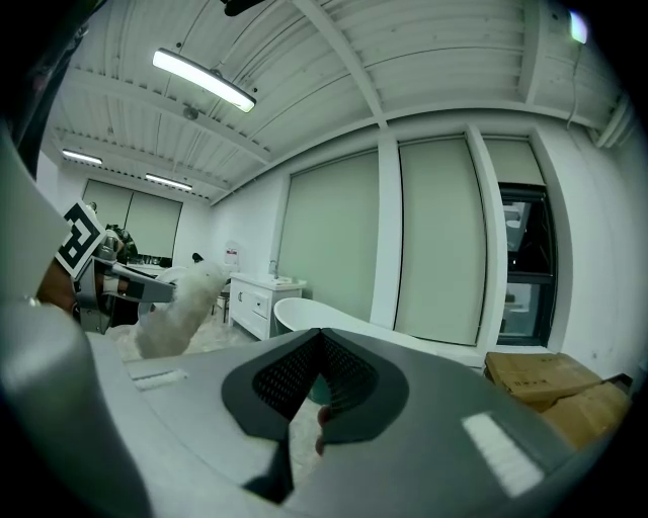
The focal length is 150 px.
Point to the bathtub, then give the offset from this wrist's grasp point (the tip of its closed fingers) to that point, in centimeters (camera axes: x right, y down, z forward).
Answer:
(334,318), offset (13.7, 54.2, 131.4)

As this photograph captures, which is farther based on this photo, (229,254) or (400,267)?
(229,254)

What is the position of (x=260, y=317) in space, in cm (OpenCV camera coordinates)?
(-62.4, 62.8, 147.2)

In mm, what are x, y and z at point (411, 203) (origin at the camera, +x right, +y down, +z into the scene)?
(879, -513, 1329)

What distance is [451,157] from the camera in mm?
1101

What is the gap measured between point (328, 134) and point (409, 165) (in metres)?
1.044

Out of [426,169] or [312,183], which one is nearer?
[426,169]

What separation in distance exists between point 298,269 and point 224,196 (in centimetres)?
357.2

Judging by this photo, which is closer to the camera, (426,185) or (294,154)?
(426,185)

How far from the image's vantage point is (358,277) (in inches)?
61.31

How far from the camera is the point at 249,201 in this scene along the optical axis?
2895mm

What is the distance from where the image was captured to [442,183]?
1156 mm

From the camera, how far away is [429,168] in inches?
48.44

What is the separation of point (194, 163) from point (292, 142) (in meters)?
2.311

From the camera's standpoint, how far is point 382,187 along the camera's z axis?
138.8 cm

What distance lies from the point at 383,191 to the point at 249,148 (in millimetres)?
2061

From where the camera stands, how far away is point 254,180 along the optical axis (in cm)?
292.9

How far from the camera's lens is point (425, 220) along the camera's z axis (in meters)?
1.243
